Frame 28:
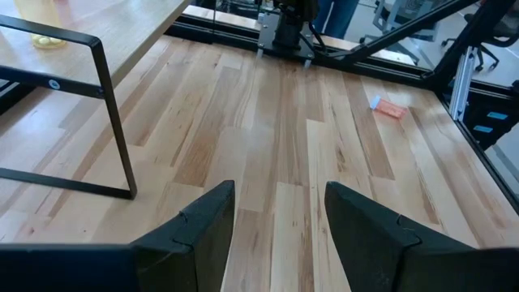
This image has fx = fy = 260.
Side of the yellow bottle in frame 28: left.
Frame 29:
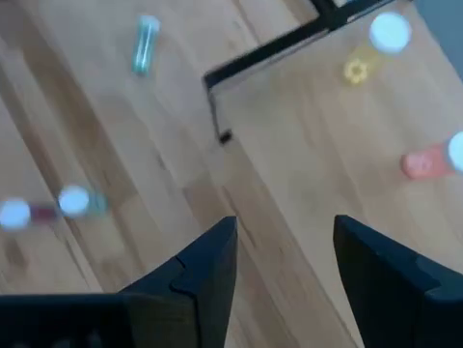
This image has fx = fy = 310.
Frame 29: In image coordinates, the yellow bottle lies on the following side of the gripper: right.
